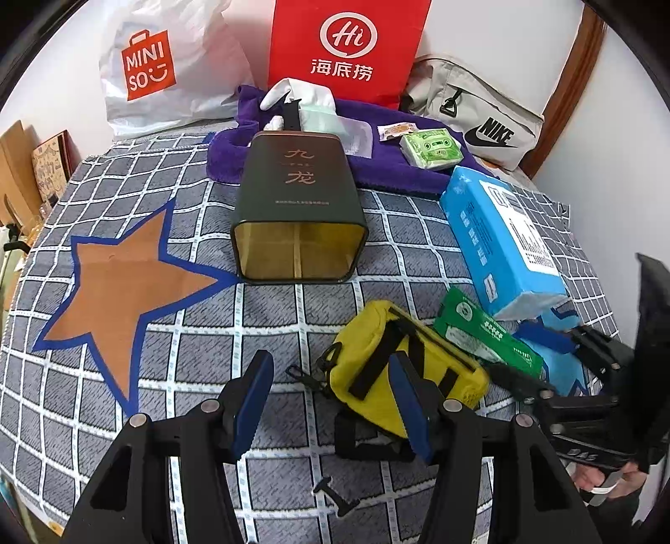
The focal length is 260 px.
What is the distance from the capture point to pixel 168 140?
25.9cm

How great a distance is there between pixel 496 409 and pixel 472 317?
0.081 meters

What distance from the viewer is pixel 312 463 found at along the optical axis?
0.124 m

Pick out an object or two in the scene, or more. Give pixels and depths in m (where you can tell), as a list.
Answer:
- purple towel (377, 167): 0.234 m
- green pack (431, 149): 0.276 m
- yellow pouch (385, 400): 0.139 m
- Nike bag (478, 117): 0.339 m
- white Miniso bag (159, 70)
- blue tissue pack (502, 238): 0.180 m

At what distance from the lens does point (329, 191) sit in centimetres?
15.1

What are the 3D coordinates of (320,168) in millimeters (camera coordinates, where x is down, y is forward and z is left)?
(-84, 163, 7)

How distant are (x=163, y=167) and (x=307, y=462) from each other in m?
0.328

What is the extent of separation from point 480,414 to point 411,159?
0.295 metres

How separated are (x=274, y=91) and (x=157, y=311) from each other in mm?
332

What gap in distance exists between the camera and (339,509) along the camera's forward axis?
0.362 feet

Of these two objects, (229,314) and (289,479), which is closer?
(289,479)

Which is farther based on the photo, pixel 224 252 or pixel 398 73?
pixel 398 73

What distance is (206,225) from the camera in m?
0.195

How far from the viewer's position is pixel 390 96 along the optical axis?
0.337m

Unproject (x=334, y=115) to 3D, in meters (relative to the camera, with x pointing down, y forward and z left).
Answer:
(-0.239, 0.293, -0.005)

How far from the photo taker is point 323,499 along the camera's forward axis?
11.2 cm

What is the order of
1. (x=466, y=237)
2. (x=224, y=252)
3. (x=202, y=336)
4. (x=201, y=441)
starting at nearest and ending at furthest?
(x=201, y=441) < (x=202, y=336) < (x=224, y=252) < (x=466, y=237)

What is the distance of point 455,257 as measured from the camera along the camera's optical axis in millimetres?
231
